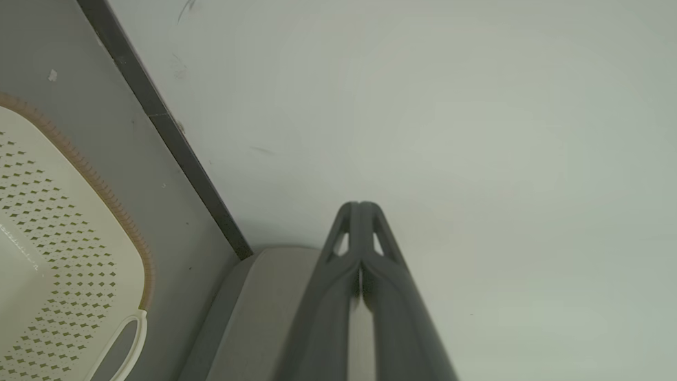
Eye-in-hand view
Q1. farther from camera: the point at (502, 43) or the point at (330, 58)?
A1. point at (330, 58)

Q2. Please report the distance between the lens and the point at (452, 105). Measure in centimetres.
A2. 45.4

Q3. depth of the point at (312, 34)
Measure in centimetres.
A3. 44.9

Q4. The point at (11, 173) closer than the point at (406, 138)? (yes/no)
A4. yes

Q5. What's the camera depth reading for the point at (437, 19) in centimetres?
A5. 39.2

